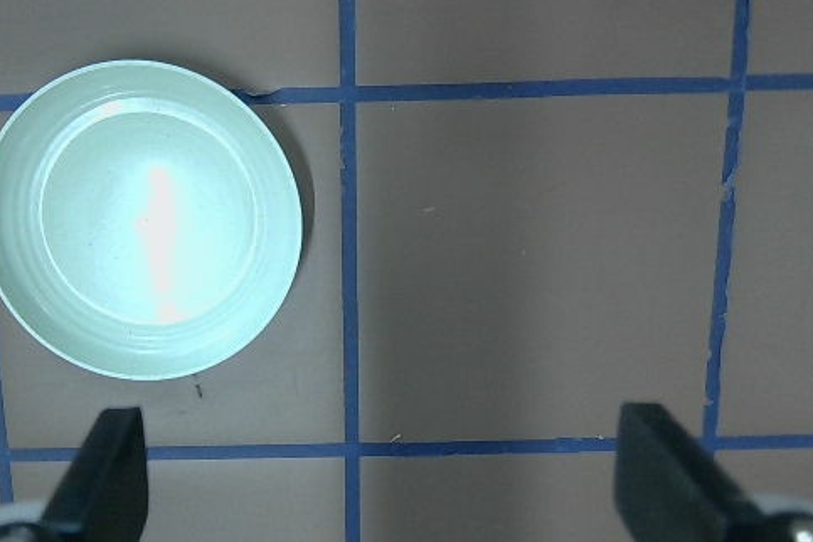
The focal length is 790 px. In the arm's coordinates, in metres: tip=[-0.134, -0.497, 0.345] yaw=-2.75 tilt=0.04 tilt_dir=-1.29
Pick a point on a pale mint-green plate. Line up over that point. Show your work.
Pale mint-green plate: at (138, 216)
Where the gripper would land: (352, 200)
Gap right in the picture: about -0.134 m
Gap up in the picture: about -0.007 m
Picture right, in the arm's axes = (cos(yaw), sin(yaw)) = (cos(-2.75), sin(-2.75)) = (-0.924, -0.382)
Picture up, in the arm's axes = (-sin(yaw), cos(yaw)) = (0.382, -0.924)
Move = gap right * picture right + gap up * picture up = -0.134 * (-0.924, -0.382) + (-0.007) * (0.382, -0.924) = (0.121, 0.058) m
Goal = tip + move = (-0.134, -0.497) + (0.121, 0.058) = (-0.013, -0.439) m
Length of the move = sqrt(0.121^2 + 0.058^2) = 0.134 m
Lined up before moving (within 0.02 m)? 0.134 >= 0.02, so no
